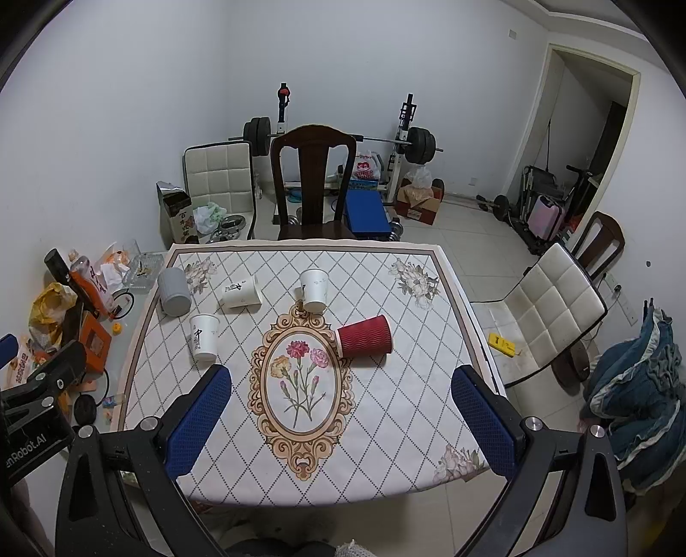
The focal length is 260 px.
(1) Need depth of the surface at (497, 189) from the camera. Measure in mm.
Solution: 2621 mm
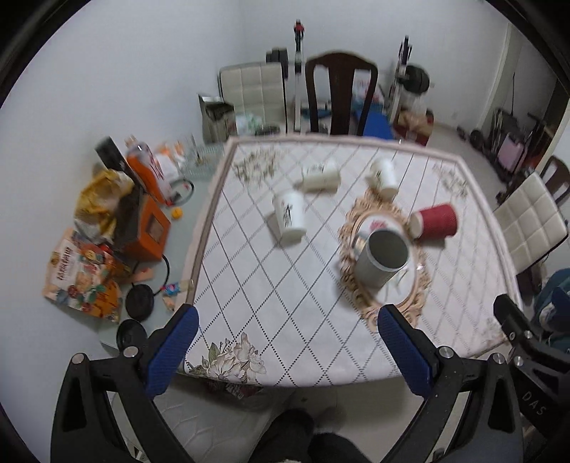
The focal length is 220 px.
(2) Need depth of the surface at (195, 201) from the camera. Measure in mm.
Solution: 566 mm
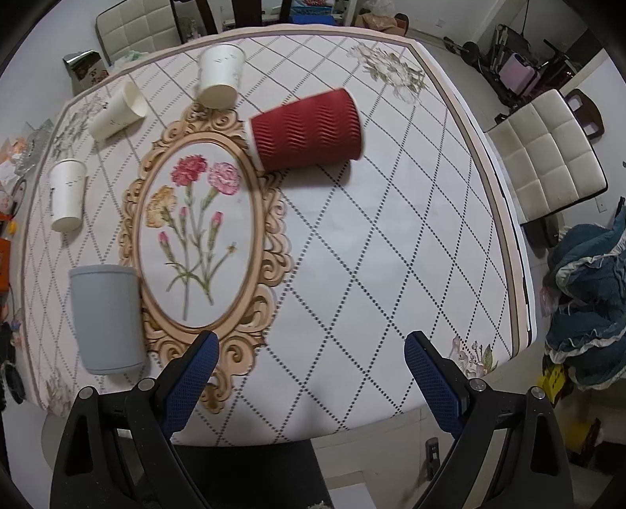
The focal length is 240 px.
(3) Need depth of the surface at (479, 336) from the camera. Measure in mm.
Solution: 252 mm
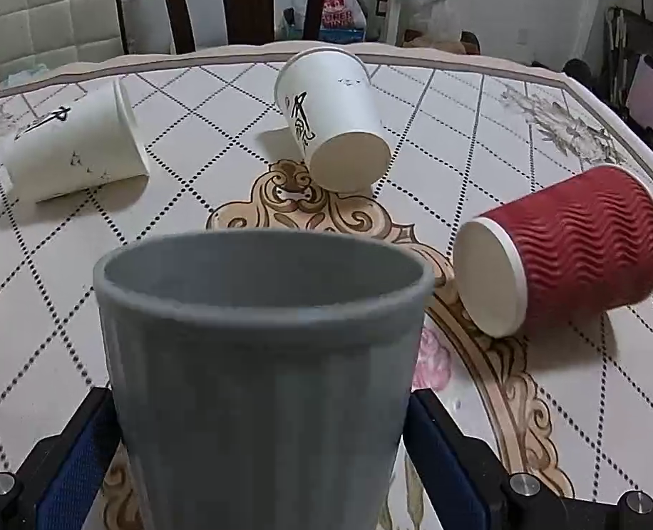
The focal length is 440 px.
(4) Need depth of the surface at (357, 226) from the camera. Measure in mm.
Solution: 272 mm
